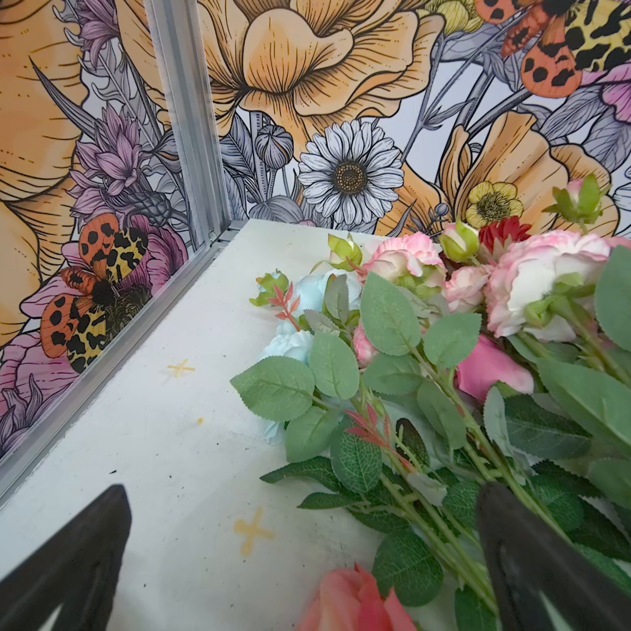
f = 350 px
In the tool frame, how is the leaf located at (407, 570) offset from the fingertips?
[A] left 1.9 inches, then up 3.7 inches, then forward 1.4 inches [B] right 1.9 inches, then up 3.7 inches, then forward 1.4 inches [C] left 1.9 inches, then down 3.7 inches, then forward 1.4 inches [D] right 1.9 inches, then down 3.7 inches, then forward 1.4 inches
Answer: D
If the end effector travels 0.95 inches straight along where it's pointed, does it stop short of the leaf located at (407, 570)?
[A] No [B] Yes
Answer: B
